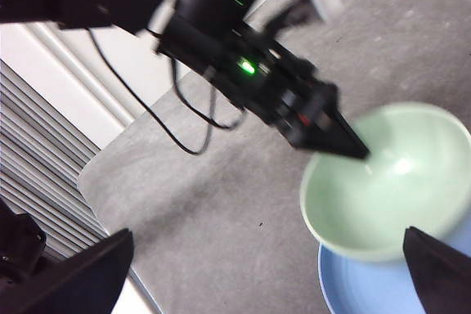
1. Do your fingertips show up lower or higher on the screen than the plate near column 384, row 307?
Higher
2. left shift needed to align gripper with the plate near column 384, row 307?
No
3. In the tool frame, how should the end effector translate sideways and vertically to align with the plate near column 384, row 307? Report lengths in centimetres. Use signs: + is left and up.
-10.1, -17.3
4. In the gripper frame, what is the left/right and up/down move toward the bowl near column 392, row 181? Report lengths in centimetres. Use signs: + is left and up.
-10.7, -6.9
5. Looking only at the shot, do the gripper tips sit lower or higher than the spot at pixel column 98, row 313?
Higher
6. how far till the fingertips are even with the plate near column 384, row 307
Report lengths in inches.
5.8
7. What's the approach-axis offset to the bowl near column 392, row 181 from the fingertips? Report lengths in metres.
0.186
